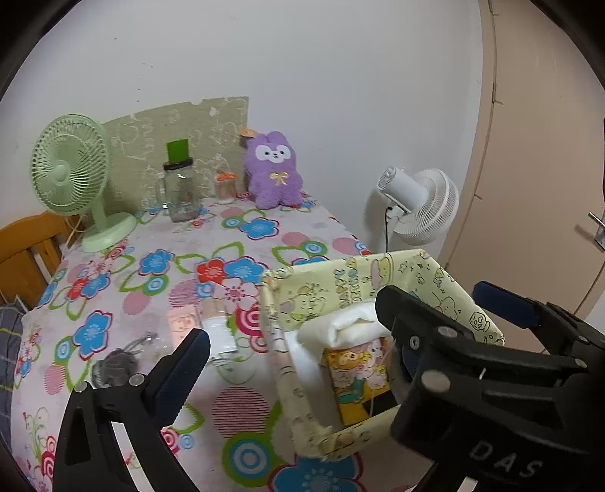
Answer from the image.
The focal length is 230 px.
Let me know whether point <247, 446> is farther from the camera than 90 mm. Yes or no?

yes

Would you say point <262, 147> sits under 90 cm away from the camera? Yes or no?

yes

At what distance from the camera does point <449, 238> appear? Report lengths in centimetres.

Depth: 110.8 cm.

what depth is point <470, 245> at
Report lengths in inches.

I'd say 38.4 in.

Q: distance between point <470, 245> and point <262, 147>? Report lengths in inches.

42.5 in or so.

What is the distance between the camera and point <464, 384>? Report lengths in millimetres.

The camera is 43 mm from point <464, 384>.

